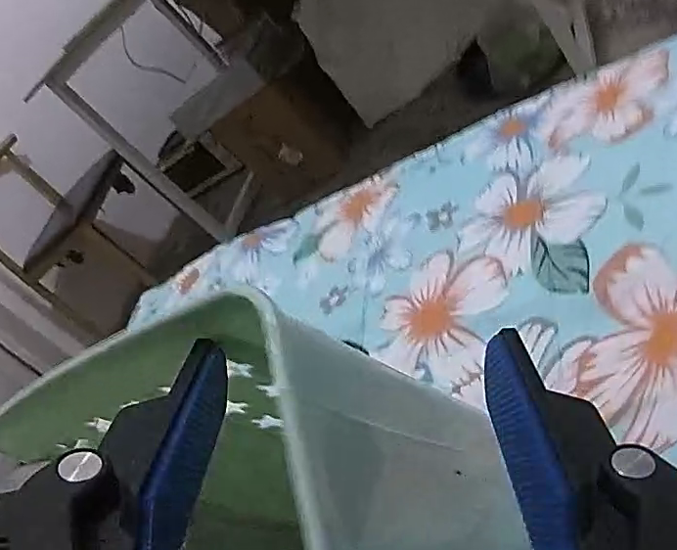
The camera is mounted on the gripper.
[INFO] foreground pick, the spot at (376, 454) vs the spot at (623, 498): the spot at (623, 498)
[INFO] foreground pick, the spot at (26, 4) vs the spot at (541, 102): the spot at (541, 102)
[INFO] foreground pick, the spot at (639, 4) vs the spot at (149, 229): the spot at (639, 4)
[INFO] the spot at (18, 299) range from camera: 68.1 inches
